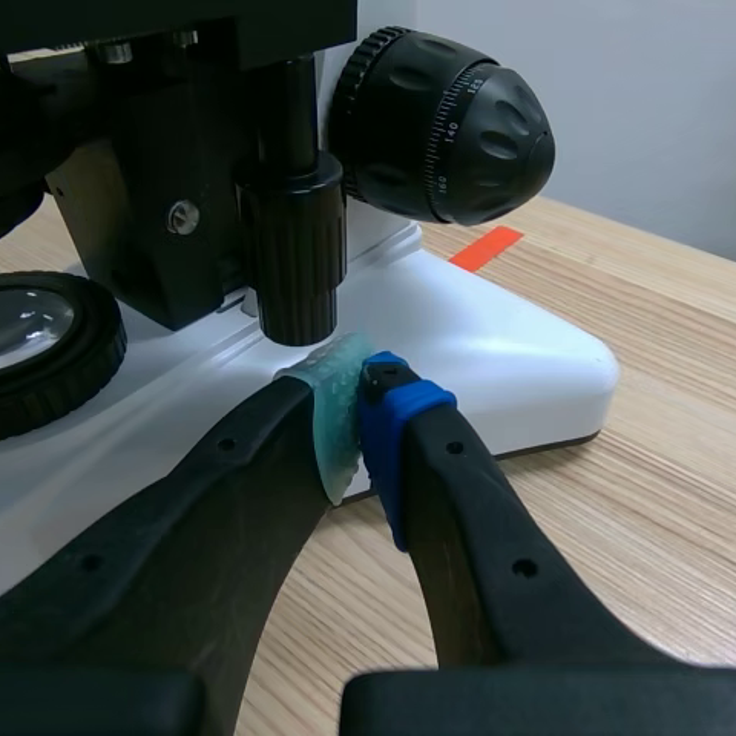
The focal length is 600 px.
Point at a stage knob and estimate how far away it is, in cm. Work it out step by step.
Pixel: (439, 134)
Edge pixels: (333, 100), (553, 166)
Apparent size = sqrt((553 - 333)^2 + (166 - 100)^2) = 230 px
Real size: about 6.7 cm
Distance = focal length * real size / apparent size = 600 * 6.7 / 230 = 17.5 cm
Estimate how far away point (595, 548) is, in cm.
22.0
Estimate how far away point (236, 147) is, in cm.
16.3
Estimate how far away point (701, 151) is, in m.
1.12
